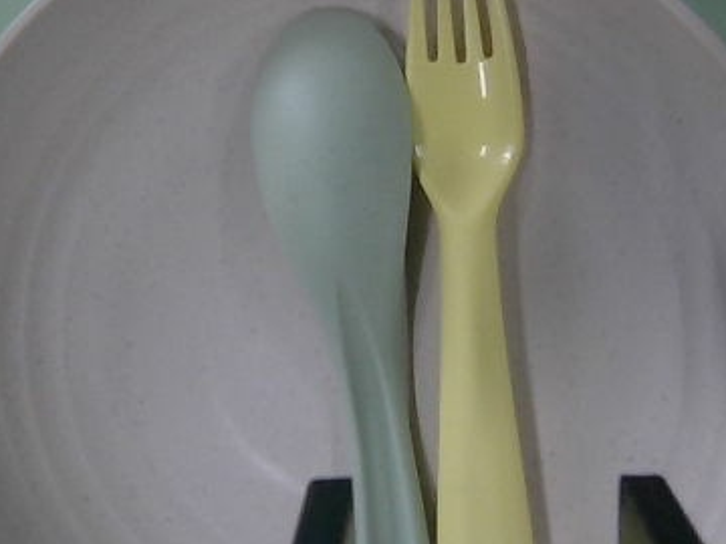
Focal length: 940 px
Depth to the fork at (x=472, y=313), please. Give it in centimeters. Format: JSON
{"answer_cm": 20.3}
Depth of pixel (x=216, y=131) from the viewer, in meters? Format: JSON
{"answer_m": 0.215}
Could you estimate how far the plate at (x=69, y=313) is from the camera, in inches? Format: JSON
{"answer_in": 8.9}
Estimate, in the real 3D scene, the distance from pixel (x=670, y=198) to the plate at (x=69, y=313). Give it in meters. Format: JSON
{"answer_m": 0.140}
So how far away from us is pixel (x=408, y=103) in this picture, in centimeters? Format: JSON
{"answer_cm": 20.2}
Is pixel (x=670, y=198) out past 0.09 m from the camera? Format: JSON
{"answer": true}
